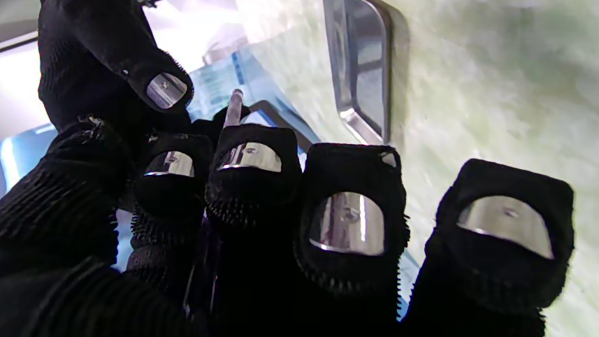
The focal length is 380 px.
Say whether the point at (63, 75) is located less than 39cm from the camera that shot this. Yes
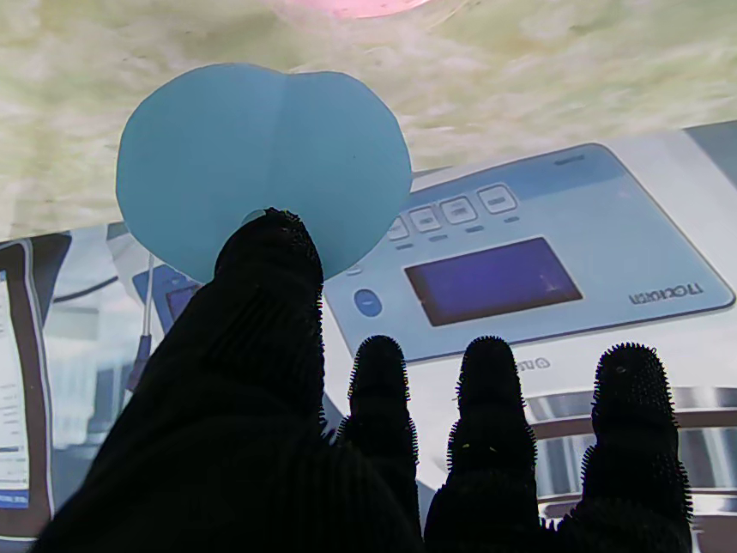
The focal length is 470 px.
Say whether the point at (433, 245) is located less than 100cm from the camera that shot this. Yes
